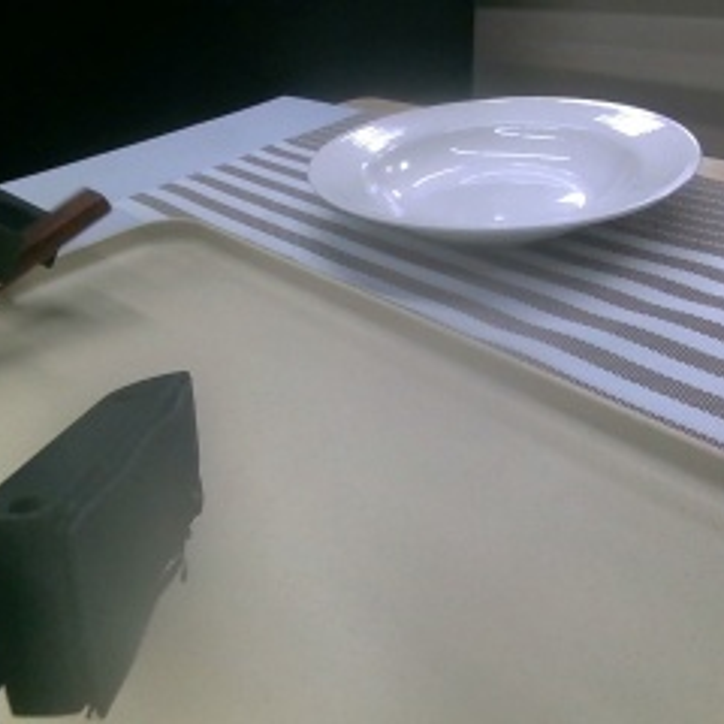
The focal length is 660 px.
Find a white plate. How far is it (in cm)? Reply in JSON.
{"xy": [502, 170], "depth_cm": 41.5}
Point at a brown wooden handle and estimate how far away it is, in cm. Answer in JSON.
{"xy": [85, 206], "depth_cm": 29.7}
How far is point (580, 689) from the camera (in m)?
0.150
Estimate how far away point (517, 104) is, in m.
0.440
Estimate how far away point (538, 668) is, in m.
0.155
